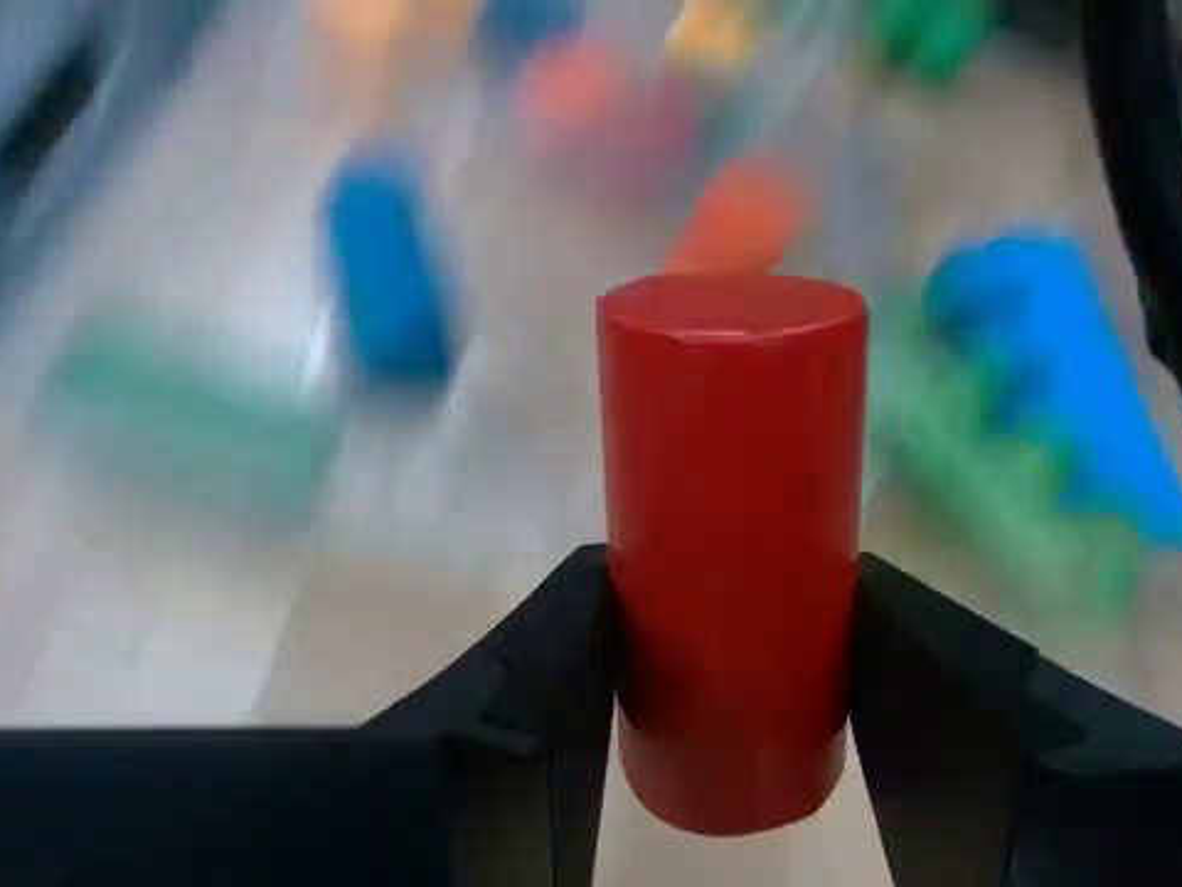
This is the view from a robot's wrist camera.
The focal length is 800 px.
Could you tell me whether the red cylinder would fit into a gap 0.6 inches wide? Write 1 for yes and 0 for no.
0
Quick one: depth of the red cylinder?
3 inches.
